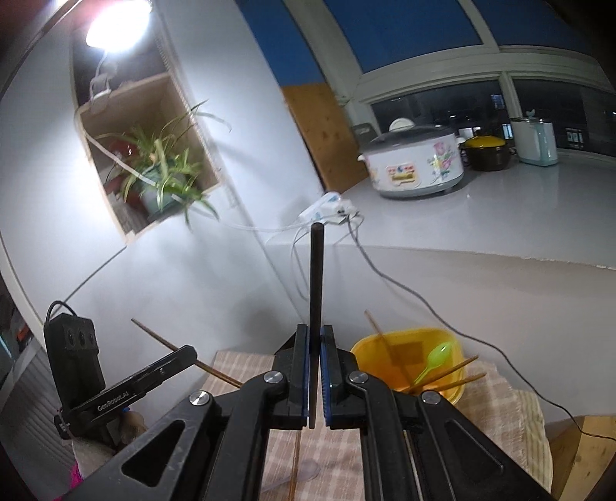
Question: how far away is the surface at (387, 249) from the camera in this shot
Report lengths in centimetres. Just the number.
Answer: 38.7

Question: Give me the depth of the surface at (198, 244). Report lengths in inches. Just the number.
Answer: 21.1

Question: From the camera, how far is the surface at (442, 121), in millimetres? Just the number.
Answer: 750

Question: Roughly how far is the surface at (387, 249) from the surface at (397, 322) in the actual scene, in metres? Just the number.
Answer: 0.187

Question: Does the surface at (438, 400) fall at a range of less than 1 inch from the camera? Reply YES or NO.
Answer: NO

